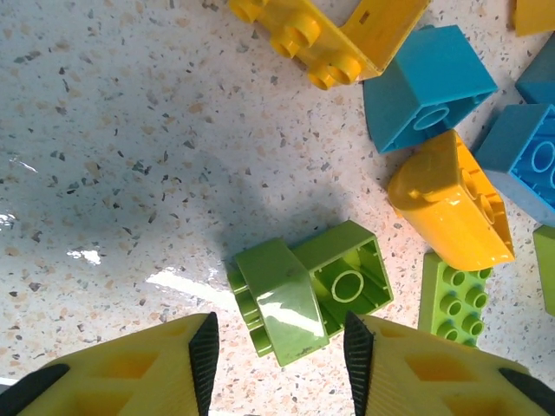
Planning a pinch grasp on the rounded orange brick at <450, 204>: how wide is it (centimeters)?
The real width of the rounded orange brick at <450, 204> is roughly 5.4 centimeters.
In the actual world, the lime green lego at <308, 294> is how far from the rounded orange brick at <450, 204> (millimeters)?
As the crow flies, the lime green lego at <308, 294> to the rounded orange brick at <450, 204> is 59 millimeters.
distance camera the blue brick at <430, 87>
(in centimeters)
The camera is separated from the blue brick at <430, 87> by 10.7 centimeters.
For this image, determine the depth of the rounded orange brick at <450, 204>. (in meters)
The distance from the camera to the rounded orange brick at <450, 204> is 0.117 meters.
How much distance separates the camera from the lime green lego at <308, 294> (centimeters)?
Seen from the camera, the lime green lego at <308, 294> lies at a depth of 10.8 centimeters.
